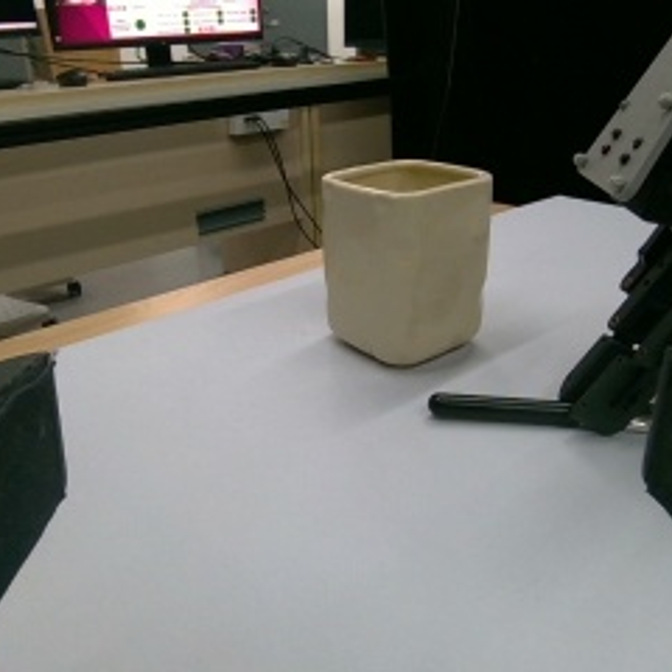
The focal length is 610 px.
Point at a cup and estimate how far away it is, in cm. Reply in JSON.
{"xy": [404, 205], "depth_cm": 31.8}
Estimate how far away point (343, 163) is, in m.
1.765
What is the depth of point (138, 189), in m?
1.465
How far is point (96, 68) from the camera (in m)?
1.742
